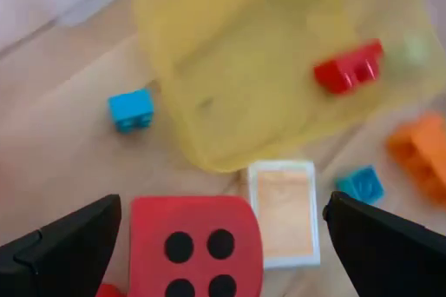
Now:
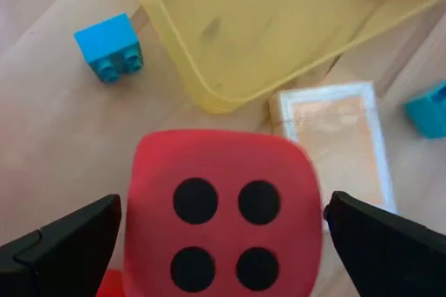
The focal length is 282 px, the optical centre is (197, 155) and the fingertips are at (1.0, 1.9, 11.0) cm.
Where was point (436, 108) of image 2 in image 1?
[354, 187]
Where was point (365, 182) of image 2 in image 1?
[301, 235]
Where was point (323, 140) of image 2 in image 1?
[275, 200]
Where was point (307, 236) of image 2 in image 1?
[253, 266]
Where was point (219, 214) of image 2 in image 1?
[194, 255]
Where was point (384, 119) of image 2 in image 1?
[320, 189]
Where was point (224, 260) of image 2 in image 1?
[199, 285]
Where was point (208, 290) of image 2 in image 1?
out of view
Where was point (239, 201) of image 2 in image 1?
[208, 244]
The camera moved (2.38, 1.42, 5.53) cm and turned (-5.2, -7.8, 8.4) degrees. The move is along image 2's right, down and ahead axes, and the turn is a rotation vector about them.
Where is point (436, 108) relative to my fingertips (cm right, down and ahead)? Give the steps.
Match in image 1: (354, 187)
Lens distortion: small
With the camera's turn undone = (354, 187) rotated by (5.2, 7.8, -8.4) degrees = (410, 135)
Shift in y = 135 - 108 = 27 px
Pixels from centre = 135 - 155 = -20 px
Depth = (focal length · move down - pixels from centre · move ahead) / shift = (282 · 1.42 - (-20) · 5.53) / 27 = (400.44 - (-110.6)) / 27 = 511.04 / 27 = 18.9 cm
Right of the camera ≈ 16.2 cm
Down from the camera ≈ -3.2 cm
Offset = (right, down, depth) - fingertips = (16.2, -3.2, 18.9) - (1.0, 1.9, 11.0) = (15.2, -5.1, 7.9) cm
Would closing now pinch that exact spot? no
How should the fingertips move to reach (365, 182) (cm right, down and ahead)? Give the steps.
Match in image 1: (301, 235)
Lens distortion: small
With the camera's turn undone = (301, 235) rotated by (5.2, 7.8, -8.4) degrees = (354, 193)
Shift in x = 354 - 365 = -11 px
Pixels from centre = 354 - 197 = 157 px
Depth = (focal length · move right - pixels from centre · move ahead) / shift = (282 · 2.38 - 157 · 5.53) / (-11) = (671.16 - 868.21) / (-11) = -197.05 / (-11) = 17.9 cm
Right of the camera = (x - centre x) · depth / focal length = (365 - 197) · 17.9 / 282 = 10.7 cm
Down from the camera = (y - centre y) · depth / focal length = (182 - 155) · 17.9 / 282 = 1.7 cm
Offset = (right, down, depth) - fingertips = (10.7, 1.7, 17.9) - (1.0, 1.9, 11.0) = (9.7, -0.2, 6.9) cm
Would closing now pinch that exact spot? no
